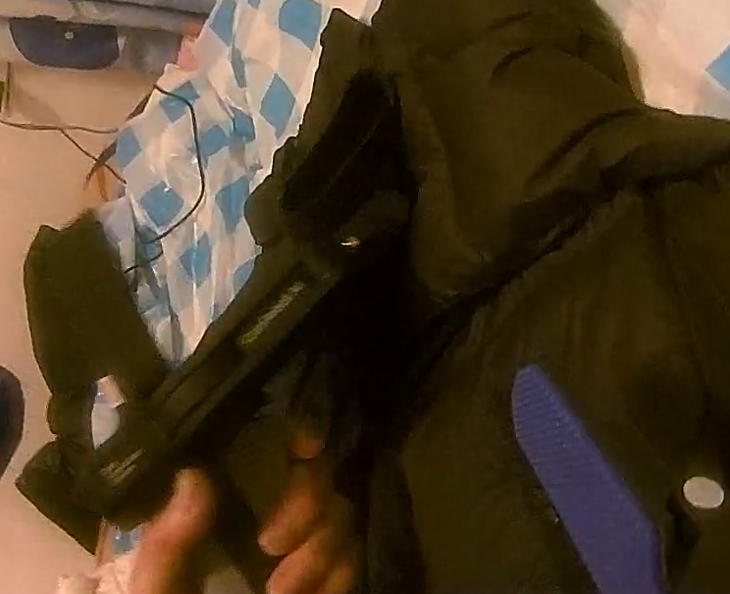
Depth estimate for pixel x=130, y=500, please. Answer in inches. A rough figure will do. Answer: approx. 8 in
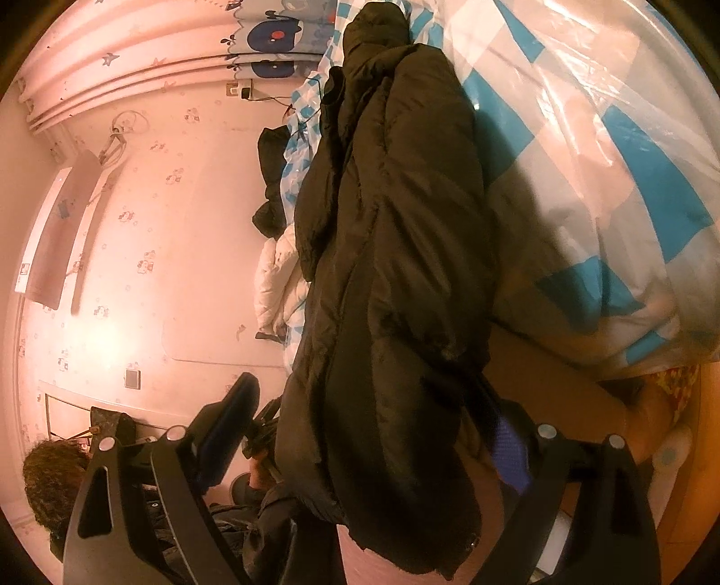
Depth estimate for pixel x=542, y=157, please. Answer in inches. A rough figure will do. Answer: approx. 3 in
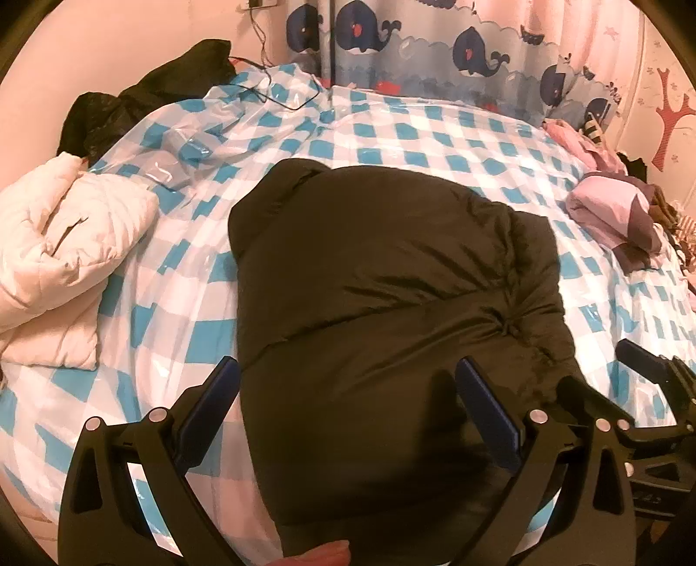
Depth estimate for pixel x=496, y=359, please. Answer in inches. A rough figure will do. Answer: approx. 6 in
